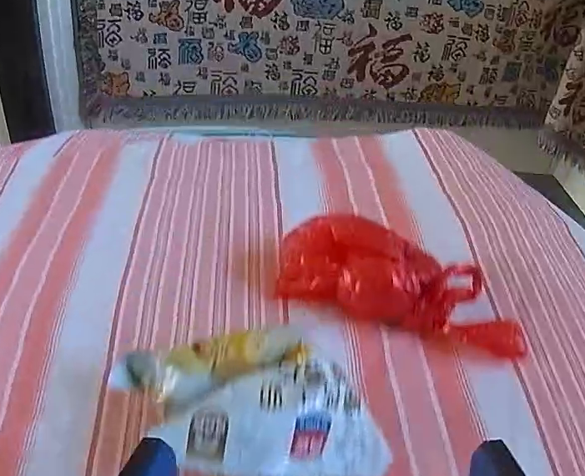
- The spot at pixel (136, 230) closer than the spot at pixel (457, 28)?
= yes
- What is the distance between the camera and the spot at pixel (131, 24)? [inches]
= 31.7
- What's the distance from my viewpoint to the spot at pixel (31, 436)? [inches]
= 6.9
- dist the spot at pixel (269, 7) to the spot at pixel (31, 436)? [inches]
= 31.4
